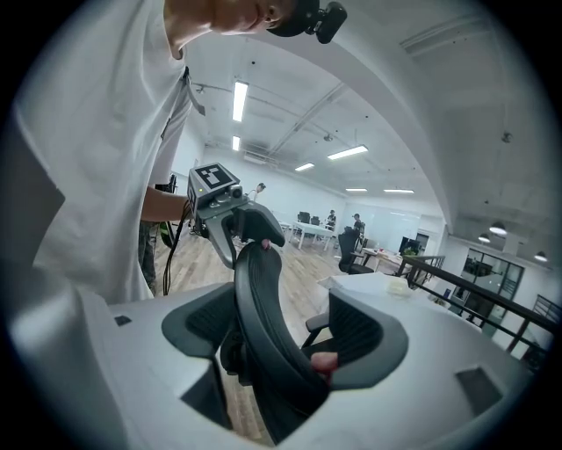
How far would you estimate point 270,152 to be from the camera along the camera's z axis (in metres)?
4.71

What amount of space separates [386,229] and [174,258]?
645.2cm

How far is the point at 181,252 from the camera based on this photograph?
1.85 meters

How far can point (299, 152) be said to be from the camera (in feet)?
15.30

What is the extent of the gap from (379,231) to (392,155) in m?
3.02

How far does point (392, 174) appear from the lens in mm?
4034

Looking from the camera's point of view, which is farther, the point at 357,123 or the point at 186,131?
the point at 186,131

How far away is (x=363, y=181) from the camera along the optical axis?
5348 millimetres

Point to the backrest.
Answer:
(262, 308)

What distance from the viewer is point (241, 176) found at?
4856mm

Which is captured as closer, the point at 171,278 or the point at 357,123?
the point at 171,278

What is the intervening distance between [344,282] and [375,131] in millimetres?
3417

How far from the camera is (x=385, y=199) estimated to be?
4.68 meters

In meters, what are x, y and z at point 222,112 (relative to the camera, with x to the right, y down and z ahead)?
(-1.480, -2.800, 2.619)

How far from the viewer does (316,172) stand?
212.04 inches

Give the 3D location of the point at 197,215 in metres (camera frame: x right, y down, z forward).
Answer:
(-0.146, -0.014, 0.208)

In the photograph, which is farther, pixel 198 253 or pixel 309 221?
pixel 309 221

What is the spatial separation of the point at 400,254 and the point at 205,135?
6637 mm
